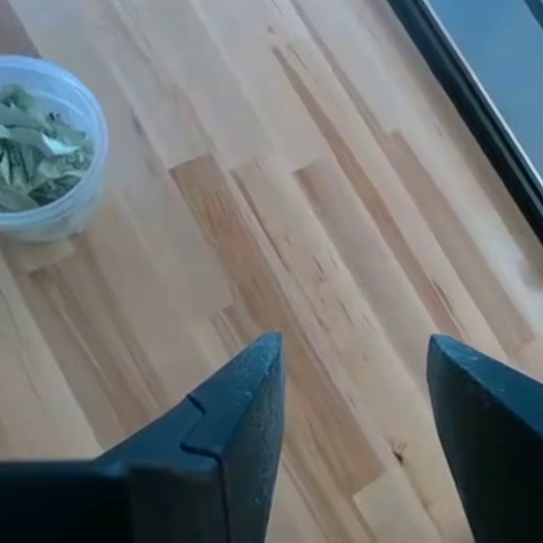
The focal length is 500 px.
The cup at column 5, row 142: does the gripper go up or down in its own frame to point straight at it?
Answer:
up
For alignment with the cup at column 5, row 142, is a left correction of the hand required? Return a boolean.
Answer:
true
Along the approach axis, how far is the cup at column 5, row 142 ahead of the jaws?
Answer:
213 mm
